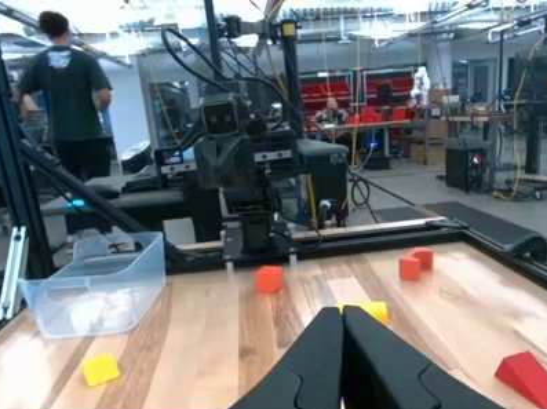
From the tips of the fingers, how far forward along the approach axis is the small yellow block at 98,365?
29.8 cm
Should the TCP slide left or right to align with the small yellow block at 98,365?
Left
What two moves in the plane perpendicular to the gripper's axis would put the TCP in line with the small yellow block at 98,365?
Left by 22.1 cm / down by 22.0 cm
